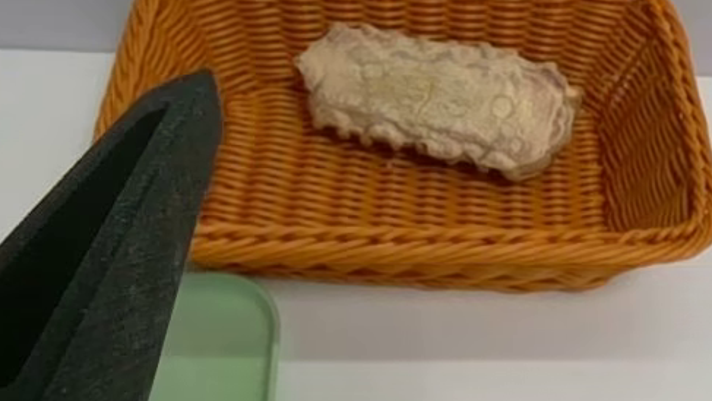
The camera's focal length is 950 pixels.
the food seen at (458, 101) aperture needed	63 mm
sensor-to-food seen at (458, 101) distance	517 mm
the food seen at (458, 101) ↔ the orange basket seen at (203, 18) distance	154 mm
